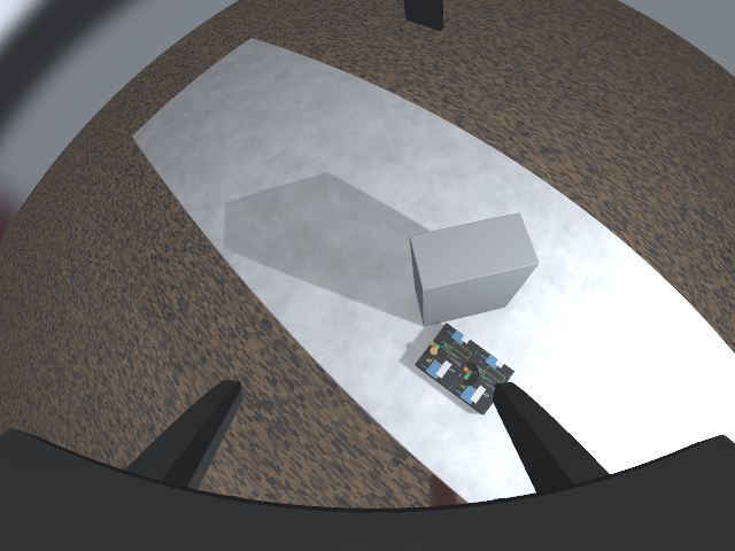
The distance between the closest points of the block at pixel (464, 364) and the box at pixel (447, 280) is 6 mm.
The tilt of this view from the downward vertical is 22 deg.
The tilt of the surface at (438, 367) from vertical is 90 deg.
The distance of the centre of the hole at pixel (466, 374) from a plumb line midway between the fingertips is 92 mm.
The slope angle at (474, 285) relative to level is 90 deg.
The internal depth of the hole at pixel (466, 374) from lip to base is 13 mm.
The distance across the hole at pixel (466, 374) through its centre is 39 mm.
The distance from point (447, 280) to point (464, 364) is 207 mm.
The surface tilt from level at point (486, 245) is 0 deg.
